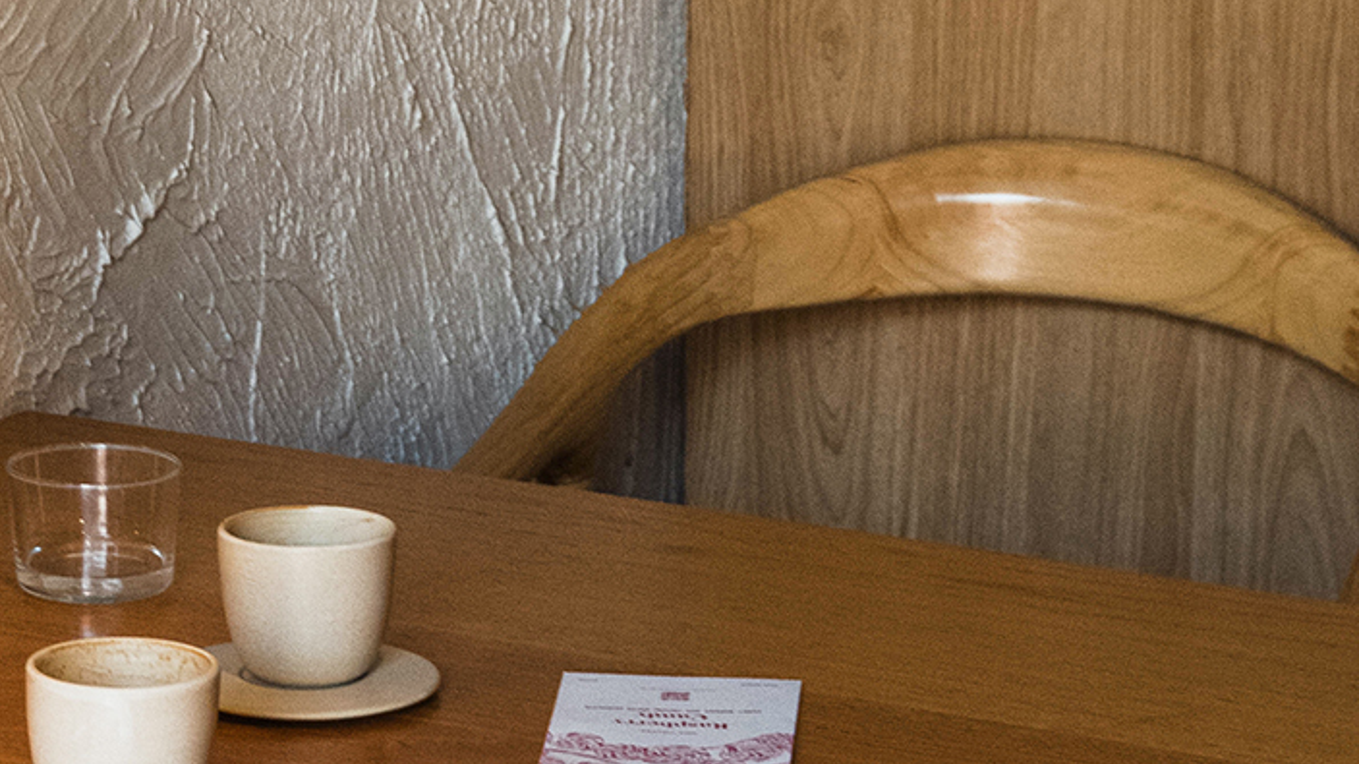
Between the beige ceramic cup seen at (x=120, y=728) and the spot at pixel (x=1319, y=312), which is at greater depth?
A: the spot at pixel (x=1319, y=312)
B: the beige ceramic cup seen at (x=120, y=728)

A: the spot at pixel (x=1319, y=312)

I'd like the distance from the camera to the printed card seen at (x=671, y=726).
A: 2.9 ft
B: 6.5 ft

B: 6.5 ft

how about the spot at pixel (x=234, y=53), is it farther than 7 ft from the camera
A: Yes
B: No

A: Yes

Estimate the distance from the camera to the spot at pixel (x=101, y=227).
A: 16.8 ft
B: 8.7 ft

B: 8.7 ft

